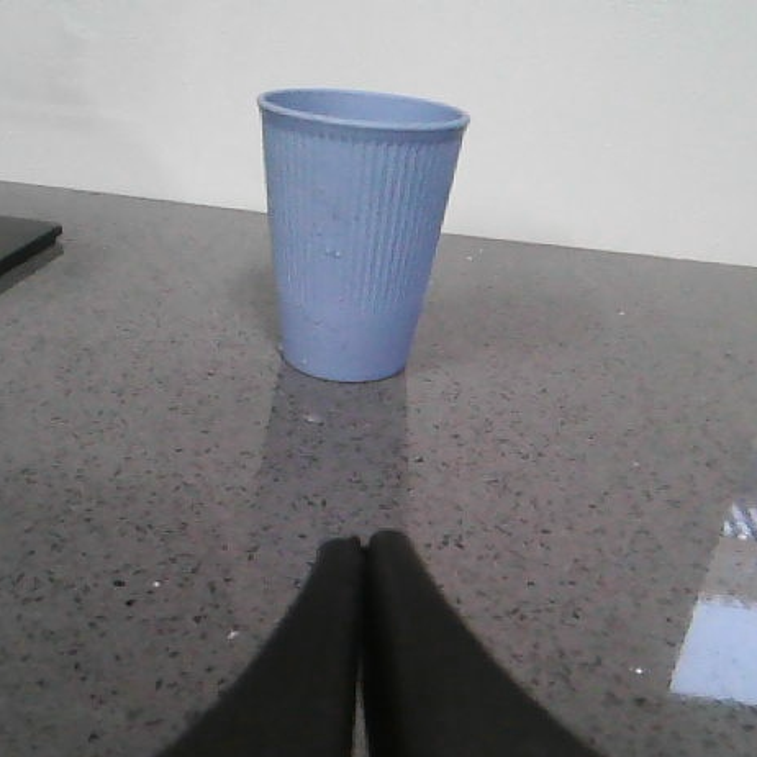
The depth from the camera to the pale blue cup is 29.4 centimetres.
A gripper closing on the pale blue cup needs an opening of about 6.6 centimetres.
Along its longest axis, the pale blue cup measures 12.6 centimetres.
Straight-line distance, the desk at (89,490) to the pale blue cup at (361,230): 13.0 centimetres.
